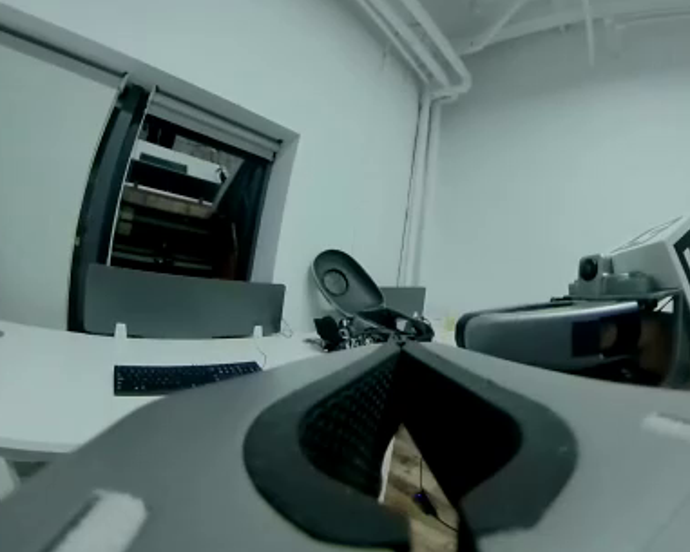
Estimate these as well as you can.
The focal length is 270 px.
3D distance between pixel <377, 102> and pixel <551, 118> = 1.47 m
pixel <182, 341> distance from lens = 1.07 m
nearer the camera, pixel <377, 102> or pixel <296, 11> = pixel <296, 11>
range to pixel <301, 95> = 1.31 m
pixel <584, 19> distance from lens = 1.08 m
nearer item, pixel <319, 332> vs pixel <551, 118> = pixel <319, 332>
